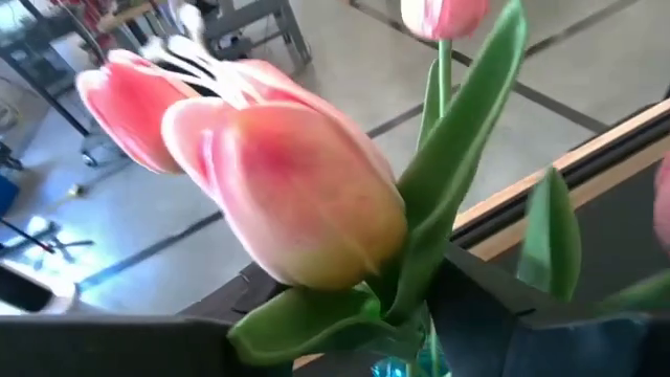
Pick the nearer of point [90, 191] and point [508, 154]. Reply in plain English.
Point [508, 154] is in front.
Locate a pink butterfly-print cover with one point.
I can't spot any pink butterfly-print cover.
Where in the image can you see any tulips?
[284, 199]
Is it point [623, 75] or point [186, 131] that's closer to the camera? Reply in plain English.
Point [186, 131] is closer.
